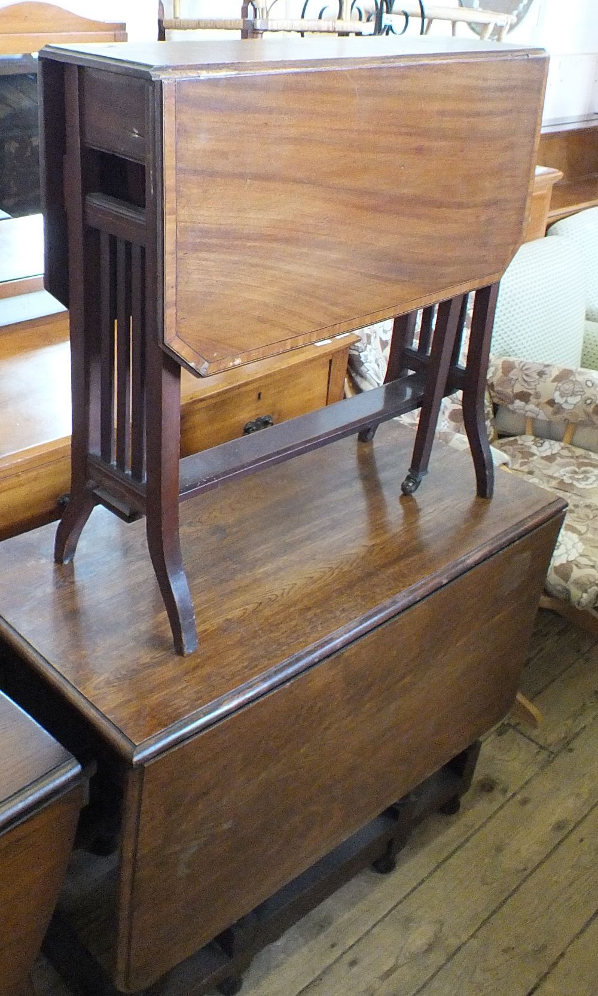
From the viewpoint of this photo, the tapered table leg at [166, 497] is 1.65 m away.
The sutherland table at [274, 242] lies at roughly 1.57 m from the camera.
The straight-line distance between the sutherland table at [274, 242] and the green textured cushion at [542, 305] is 1.65 m.
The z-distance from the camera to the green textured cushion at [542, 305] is 3.10 m.
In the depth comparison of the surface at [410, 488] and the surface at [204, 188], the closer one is the surface at [204, 188].
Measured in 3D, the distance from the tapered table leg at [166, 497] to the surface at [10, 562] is 0.31 m.
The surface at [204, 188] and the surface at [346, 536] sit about 0.65 m from each other.
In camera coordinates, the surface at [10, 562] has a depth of 1.84 m.
